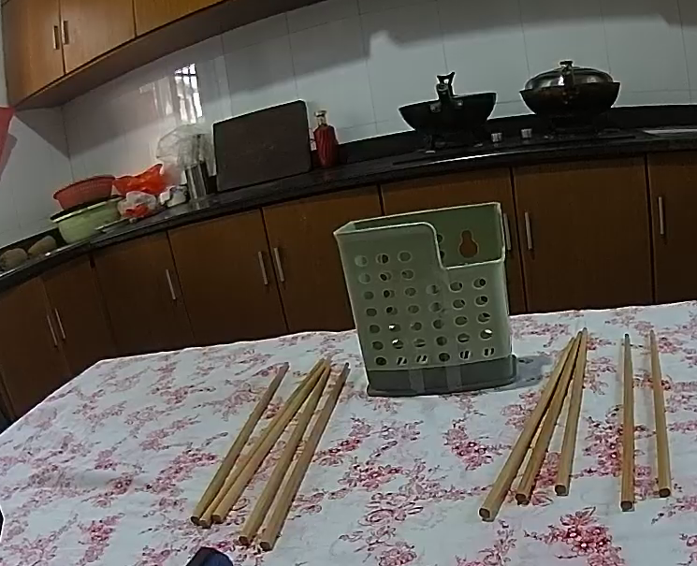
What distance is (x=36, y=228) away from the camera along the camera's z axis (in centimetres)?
247.1

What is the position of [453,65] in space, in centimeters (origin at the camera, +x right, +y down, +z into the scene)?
(35.3, -82.9, 204.8)

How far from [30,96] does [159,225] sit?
3.594 feet

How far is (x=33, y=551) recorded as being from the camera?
359 millimetres

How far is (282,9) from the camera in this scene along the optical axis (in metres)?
2.14

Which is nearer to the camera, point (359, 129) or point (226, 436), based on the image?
point (226, 436)

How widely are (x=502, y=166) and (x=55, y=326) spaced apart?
1541 millimetres

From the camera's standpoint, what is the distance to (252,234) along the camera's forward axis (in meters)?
1.83

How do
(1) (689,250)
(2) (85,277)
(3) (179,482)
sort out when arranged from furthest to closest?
(2) (85,277) → (1) (689,250) → (3) (179,482)

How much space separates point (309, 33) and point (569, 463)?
2195 mm

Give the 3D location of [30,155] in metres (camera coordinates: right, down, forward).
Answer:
(-1.548, -0.658, 2.434)

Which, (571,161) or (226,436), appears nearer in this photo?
(226,436)

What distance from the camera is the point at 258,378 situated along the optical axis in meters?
0.59

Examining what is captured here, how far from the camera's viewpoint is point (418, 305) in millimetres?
457

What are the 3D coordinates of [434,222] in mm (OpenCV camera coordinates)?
(72, -53, 492)

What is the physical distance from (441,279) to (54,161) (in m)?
2.73

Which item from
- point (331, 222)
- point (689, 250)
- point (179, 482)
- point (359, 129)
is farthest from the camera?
point (359, 129)

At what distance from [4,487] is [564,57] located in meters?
2.08

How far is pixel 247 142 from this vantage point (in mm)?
2305

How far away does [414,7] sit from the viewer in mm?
2036

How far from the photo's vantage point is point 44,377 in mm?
1753

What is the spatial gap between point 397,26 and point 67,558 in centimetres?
212.0
